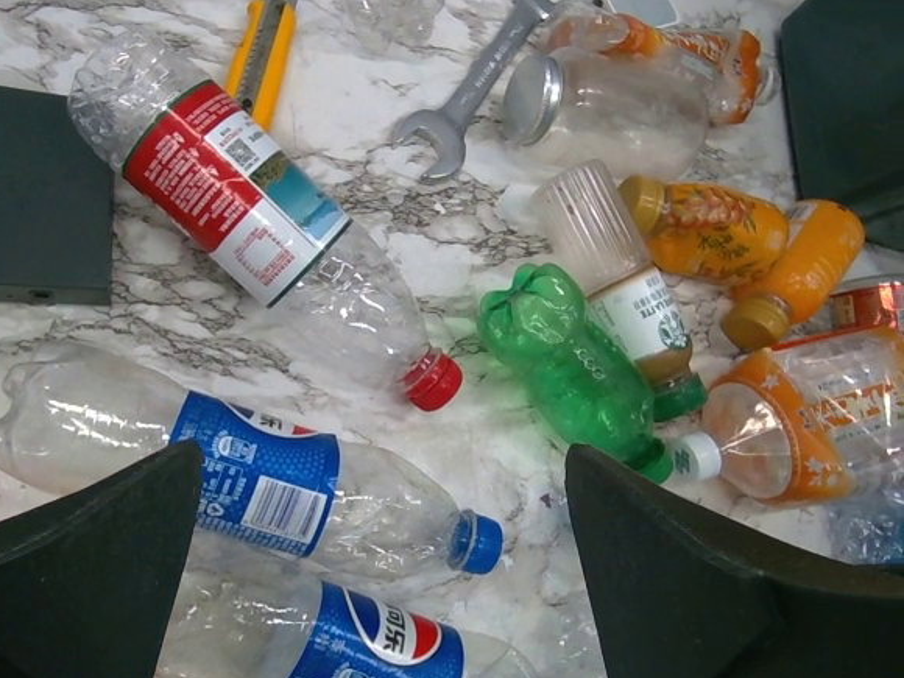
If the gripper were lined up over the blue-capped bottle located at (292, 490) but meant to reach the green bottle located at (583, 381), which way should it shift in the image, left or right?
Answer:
right
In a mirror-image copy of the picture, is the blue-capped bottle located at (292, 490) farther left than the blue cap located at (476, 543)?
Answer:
no
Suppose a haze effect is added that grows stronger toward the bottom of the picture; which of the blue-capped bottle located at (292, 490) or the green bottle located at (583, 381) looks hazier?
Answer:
the blue-capped bottle
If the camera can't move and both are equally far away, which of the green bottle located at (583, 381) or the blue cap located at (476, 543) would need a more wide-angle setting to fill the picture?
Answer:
the green bottle
